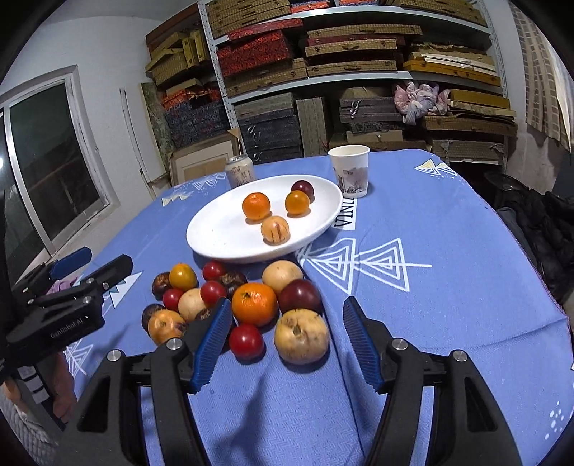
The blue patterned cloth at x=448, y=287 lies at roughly 18.2 cm from the camera.
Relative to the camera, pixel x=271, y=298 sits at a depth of 20.1 cm.
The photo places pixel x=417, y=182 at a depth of 37.2 cm.
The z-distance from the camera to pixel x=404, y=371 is 5.7 cm.
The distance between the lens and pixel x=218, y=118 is 132.8 cm.
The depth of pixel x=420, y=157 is 46.1 cm.
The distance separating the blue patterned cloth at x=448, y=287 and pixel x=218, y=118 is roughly 162.3 cm.
